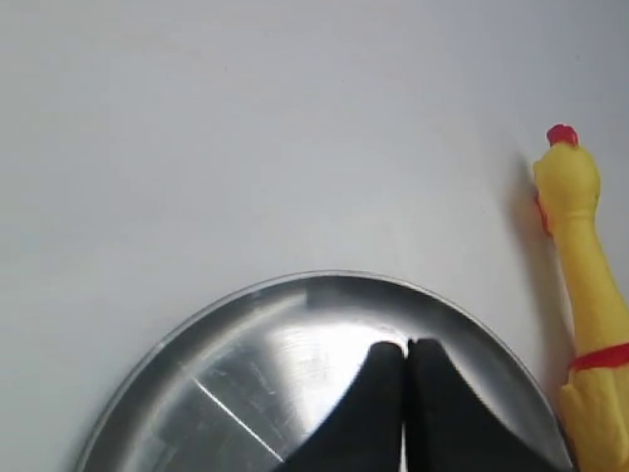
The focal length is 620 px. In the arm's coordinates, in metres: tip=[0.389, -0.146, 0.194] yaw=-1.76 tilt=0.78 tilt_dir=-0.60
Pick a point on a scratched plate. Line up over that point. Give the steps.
Scratched plate: pixel (230, 393)
Where the gripper would land: (246, 444)
Offset right in the image ≈ -0.010 m
Offset up in the image ≈ 0.024 m
Image right, in the arm's axes = (cos(yaw), sin(yaw)) = (cos(-1.76), sin(-1.76)) = (-0.188, -0.982)
Image up, in the arm's axes = (-sin(yaw), cos(yaw)) = (0.982, -0.188)
Move = offset right × image right + offset up × image up = -0.010 × (-0.188, -0.982) + 0.024 × (0.982, -0.188) = (0.025, 0.005) m
New position = tip + move = (0.389, -0.146) + (0.025, 0.005) = (0.414, -0.141) m
Length of the move = √(0.025² + 0.005²) = 0.025 m
Lined up before the move (within 0.02 m)? 0.025 ≥ 0.02, so no
